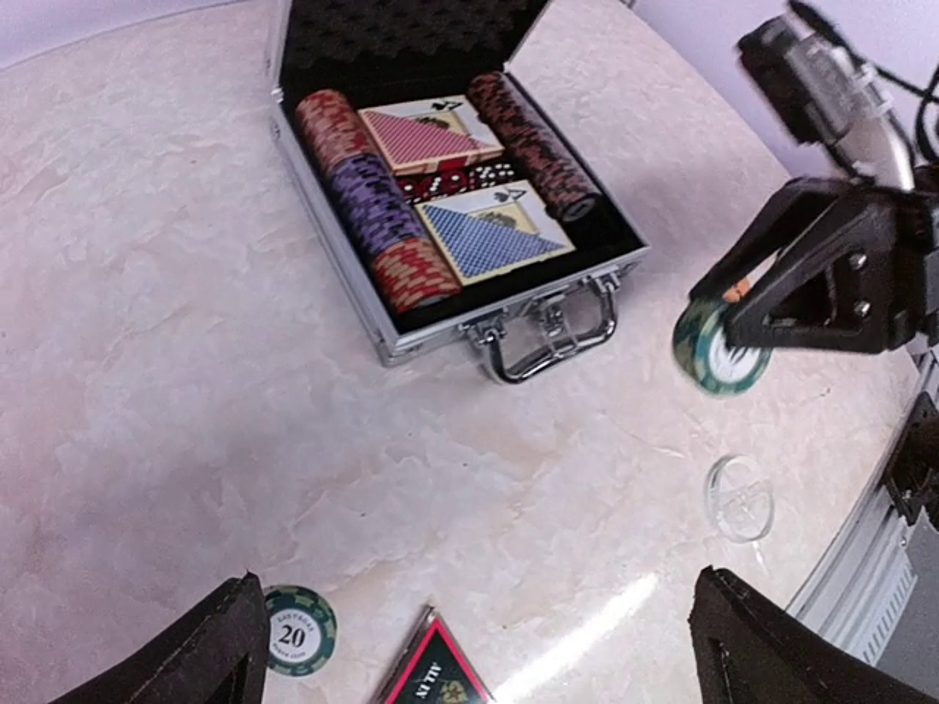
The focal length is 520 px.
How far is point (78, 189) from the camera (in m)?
0.271
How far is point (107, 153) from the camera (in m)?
0.289
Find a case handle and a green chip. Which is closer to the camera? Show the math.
Case handle: at (565, 345), depth ≈ 31.8 cm
Green chip: at (301, 616), depth ≈ 20.9 cm
Depths: 20.9 < 31.8
Answer: green chip
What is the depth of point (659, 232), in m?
0.414
